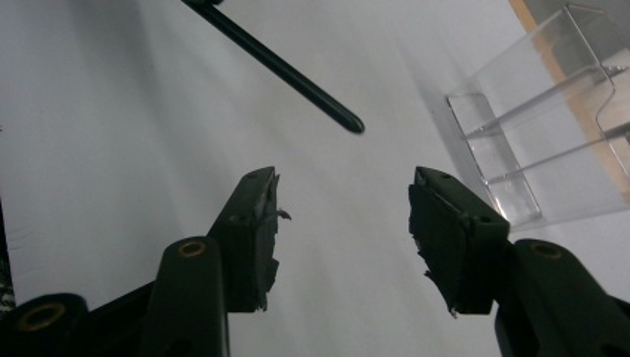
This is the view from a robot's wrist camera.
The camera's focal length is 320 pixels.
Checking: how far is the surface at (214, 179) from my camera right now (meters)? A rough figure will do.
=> 0.18 meters
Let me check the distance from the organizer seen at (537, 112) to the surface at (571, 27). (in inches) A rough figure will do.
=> 2 inches
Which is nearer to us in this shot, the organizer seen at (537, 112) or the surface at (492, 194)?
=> The organizer seen at (537, 112)
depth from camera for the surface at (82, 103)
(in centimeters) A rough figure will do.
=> 16 centimeters
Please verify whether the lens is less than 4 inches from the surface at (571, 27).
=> No
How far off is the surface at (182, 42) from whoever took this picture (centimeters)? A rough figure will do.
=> 20 centimeters
